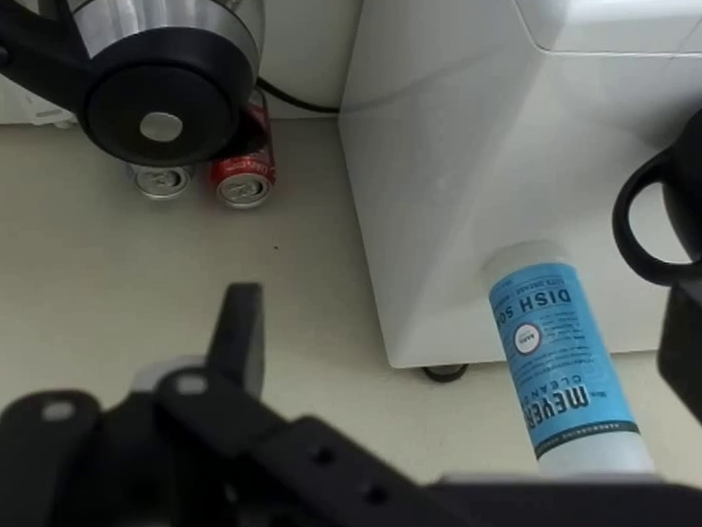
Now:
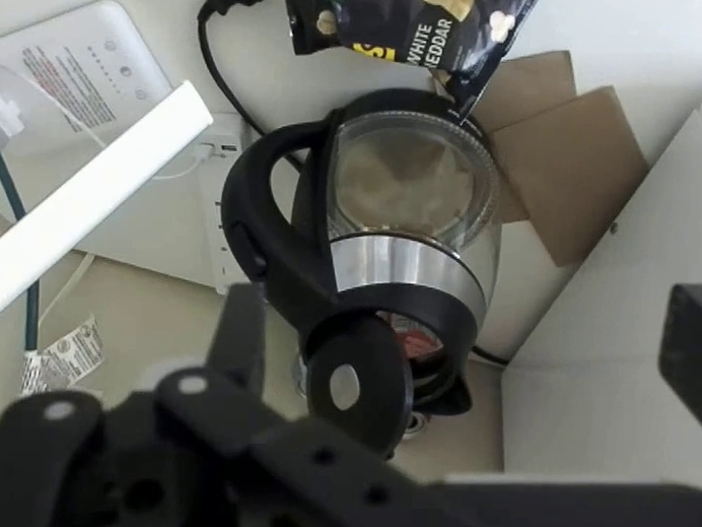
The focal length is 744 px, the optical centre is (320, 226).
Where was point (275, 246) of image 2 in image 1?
[10, 31]
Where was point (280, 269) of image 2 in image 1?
[26, 54]
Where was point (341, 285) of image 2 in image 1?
[92, 51]
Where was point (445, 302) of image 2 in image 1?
[204, 39]
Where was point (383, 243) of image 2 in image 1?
out of view
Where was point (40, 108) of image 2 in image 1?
out of view
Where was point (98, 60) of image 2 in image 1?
out of view
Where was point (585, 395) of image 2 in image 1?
[391, 105]
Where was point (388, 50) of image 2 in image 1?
out of view
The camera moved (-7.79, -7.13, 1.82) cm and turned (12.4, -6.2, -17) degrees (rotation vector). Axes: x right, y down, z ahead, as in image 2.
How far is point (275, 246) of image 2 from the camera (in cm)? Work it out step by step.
In image 1: (10, 31)
Lens distortion: small
Corrected for the turn = (10, 31) rotated by (-12.4, 6.2, 17) degrees = (152, 134)
Shift in x = 152 - 275 = -123 px
Pixels from centre = 152 - 320 = -168 px
Depth = (focal length * move right - pixels from centre * move ahead) / shift = (744 * (-7.79) - (-168) * 1.82) / (-123) = (-5795.76 - (-305.76)) / (-123) = -5490 / (-123) = 44.6 cm
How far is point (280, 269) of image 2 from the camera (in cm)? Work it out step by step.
In image 1: (26, 54)
Lens distortion: small
Corrected for the turn = (26, 54) rotated by (-12.4, 6.2, 17) degrees = (159, 157)
Shift in x = 159 - 280 = -121 px
Pixels from centre = 159 - 320 = -161 px
Depth = (focal length * move right - pixels from centre * move ahead) / shift = (744 * (-7.79) - (-161) * 1.82) / (-121) = (-5795.76 - (-293.02)) / (-121) = -5502.74 / (-121) = 45.5 cm
